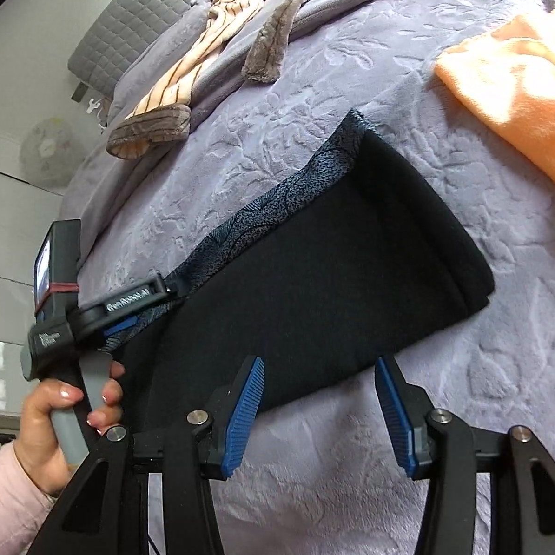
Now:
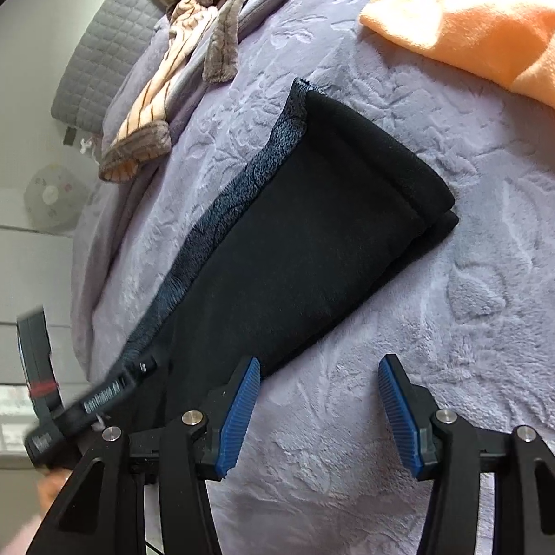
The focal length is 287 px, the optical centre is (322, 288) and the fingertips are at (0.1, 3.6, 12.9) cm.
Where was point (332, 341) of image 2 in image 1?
[346, 390]
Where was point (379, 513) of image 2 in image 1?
[363, 545]
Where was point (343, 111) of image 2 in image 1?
[399, 163]
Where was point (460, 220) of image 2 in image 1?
[490, 303]
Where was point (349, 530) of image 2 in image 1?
out of view
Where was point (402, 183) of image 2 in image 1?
[448, 255]
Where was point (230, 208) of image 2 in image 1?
[253, 226]
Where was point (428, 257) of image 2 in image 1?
[452, 330]
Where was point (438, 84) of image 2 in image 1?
[497, 163]
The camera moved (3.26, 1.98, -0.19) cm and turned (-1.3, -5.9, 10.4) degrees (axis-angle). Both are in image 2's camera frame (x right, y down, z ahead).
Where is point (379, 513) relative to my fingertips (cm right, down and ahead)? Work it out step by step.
Same point in image 1: (363, 545)
Lens distortion: too large to triangulate
Estimated depth ≈ 11.3 cm
Right of the camera ≈ 3.0 cm
Down from the camera ≈ 11.8 cm
From the fingertips = (right, down, depth) − fingertips = (3.0, 11.8, 11.3) − (0.1, 3.6, 12.9) = (2.9, 8.2, -1.6) cm
If I closed now, would that point be between the fingertips? no
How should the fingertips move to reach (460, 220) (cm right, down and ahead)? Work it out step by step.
Same point in image 1: (490, 303)
Lens distortion: too large to triangulate
Estimated depth ≈ 11.2 cm
Right of the camera ≈ 6.0 cm
Down from the camera ≈ -3.0 cm
From the fingertips = (right, down, depth) − fingertips = (6.0, -3.0, 11.2) − (0.1, 3.6, 12.9) = (5.9, -6.6, -1.7) cm
If I closed now, would that point be between the fingertips? no
